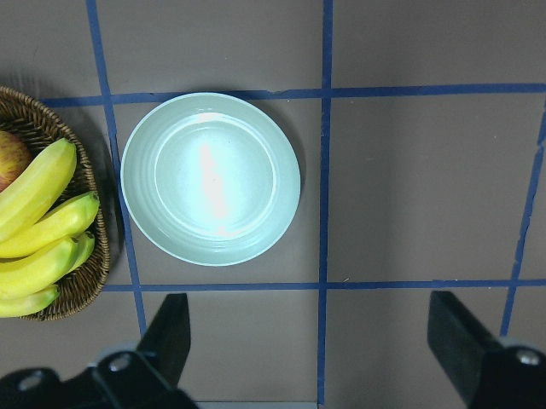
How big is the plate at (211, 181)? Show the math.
Actual size ~ 19.5 cm
Opposite edges: (121, 179), (299, 179)
Size in the image = 299 - 121 = 178 px
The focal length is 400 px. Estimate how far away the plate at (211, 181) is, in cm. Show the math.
Distance from the camera = focal length * actual size / size in the image = 400 * 19.5 / 178 = 43.8 cm
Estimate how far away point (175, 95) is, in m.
0.431
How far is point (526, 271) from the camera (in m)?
0.493
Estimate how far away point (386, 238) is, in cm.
48.1
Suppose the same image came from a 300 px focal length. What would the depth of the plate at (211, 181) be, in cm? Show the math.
Distance from the camera = focal length * actual size / size in the image = 300 * 19.5 / 178 = 32.9 cm
